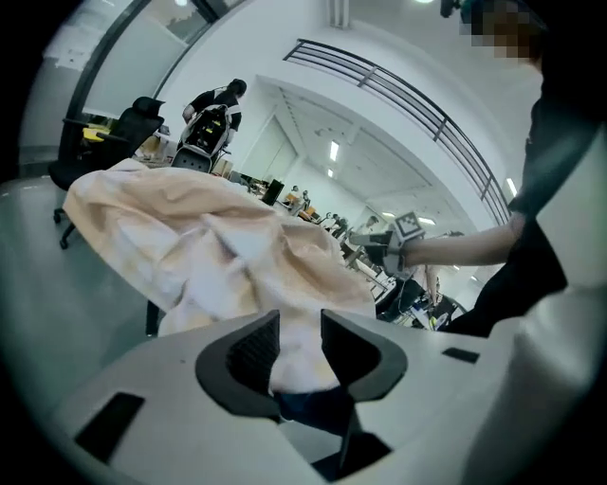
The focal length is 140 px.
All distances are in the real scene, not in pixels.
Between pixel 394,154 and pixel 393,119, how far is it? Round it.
About 0.8 m.
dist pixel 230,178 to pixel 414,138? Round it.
Roughly 3.5 m.
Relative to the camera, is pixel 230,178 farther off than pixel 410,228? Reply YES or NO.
YES
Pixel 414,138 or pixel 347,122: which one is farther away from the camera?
Pixel 347,122 is further away.
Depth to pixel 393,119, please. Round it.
Around 1.5 m.
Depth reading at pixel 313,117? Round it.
It's about 2.7 m away.
